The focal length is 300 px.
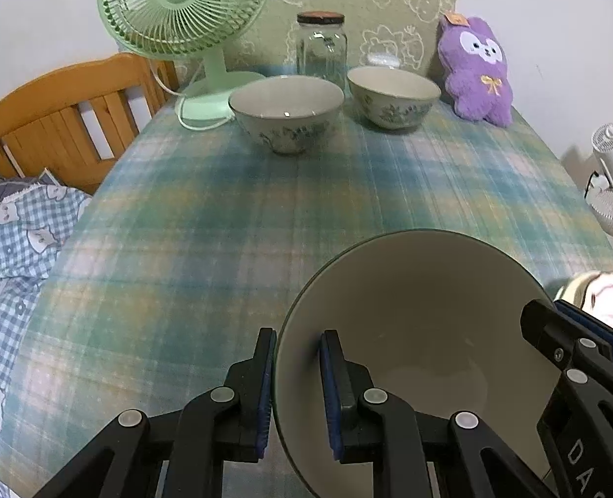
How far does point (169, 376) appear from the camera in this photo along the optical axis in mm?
188

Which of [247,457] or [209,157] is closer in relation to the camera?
[247,457]

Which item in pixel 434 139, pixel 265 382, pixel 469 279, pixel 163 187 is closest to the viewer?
pixel 265 382

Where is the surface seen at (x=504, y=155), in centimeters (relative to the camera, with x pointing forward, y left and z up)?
(36.8, -29.8, 14.2)

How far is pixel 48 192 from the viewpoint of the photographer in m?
0.605

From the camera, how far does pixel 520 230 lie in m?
0.275

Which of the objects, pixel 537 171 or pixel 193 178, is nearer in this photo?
pixel 193 178

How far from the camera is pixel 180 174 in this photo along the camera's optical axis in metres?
0.329

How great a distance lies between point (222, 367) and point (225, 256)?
0.098 meters

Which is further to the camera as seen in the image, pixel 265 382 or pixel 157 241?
pixel 157 241

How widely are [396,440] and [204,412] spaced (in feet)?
0.159

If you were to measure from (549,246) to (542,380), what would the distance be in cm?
24.4

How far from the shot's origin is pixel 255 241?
26.5cm

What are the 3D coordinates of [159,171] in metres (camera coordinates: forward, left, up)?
(0.334, 0.180, 0.096)

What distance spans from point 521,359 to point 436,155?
0.303m

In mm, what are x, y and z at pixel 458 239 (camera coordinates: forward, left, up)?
(125, -69, 5)

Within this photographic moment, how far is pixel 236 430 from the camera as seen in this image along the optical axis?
0.066 m

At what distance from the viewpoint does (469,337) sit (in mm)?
137

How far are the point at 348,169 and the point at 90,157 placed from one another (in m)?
0.740

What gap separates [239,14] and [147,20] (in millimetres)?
113

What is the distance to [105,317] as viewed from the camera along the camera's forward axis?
0.701 feet

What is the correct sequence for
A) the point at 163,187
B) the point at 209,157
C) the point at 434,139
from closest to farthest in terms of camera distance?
the point at 163,187 < the point at 209,157 < the point at 434,139

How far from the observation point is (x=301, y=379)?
0.105 meters
